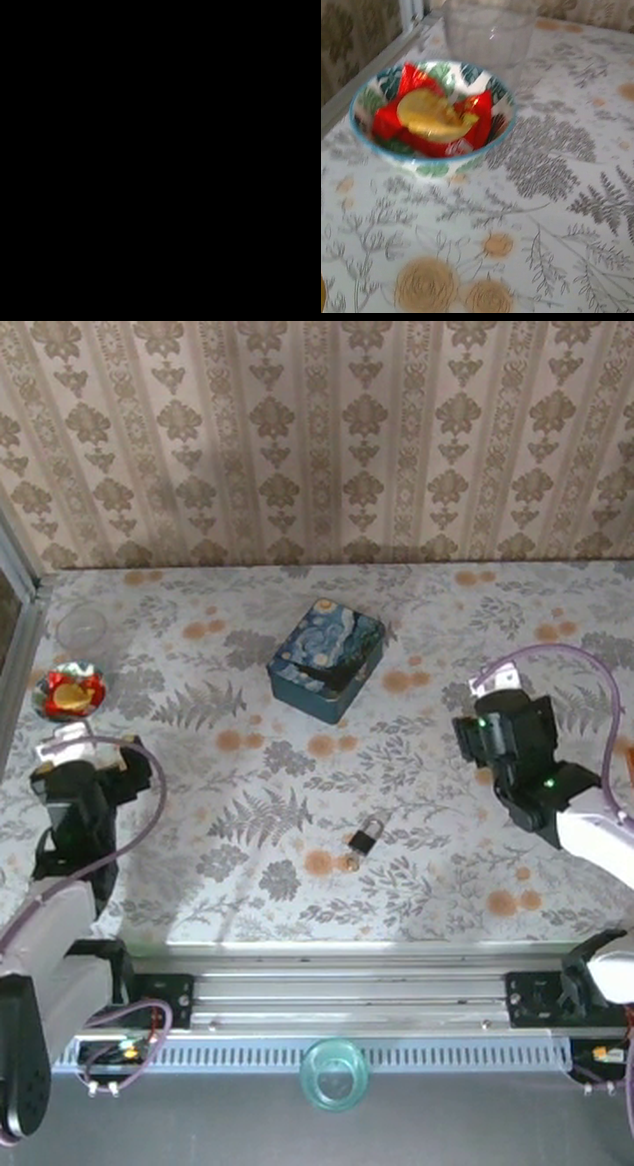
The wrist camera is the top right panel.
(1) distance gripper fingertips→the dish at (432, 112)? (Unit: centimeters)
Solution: The straight-line distance between the gripper tips and the dish at (432, 112) is 17.4 centimetres.
